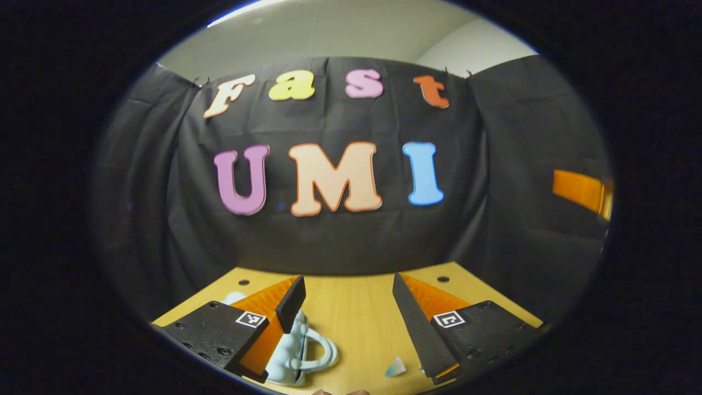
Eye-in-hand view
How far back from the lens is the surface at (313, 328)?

0.347 meters

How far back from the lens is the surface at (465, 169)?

0.619 meters

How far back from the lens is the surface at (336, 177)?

0.654 meters

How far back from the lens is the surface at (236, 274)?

0.611 meters

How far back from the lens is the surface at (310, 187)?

0.647 meters

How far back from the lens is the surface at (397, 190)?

0.669 meters

